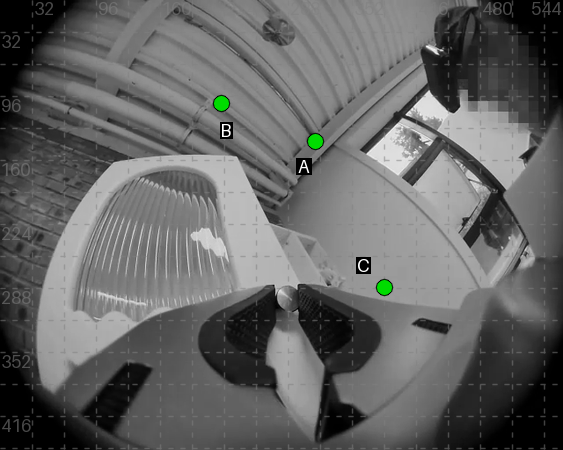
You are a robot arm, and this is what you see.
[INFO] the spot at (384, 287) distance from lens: 76 centimeters
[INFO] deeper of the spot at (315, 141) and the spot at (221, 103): the spot at (315, 141)
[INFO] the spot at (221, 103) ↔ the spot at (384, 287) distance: 191 centimeters
